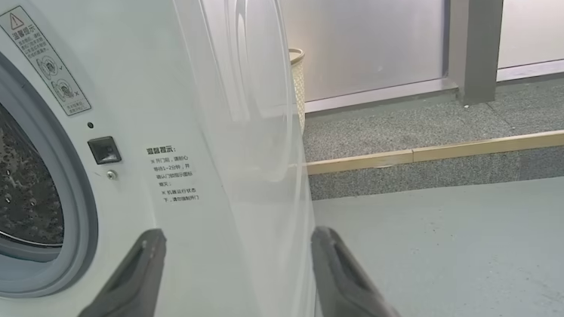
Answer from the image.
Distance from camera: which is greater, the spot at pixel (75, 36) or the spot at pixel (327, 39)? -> the spot at pixel (327, 39)
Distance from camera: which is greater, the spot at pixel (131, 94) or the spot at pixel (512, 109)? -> the spot at pixel (512, 109)
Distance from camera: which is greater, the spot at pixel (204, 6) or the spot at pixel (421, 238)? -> the spot at pixel (421, 238)
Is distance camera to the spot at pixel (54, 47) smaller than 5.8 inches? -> no
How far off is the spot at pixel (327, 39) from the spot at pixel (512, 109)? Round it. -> 22 inches
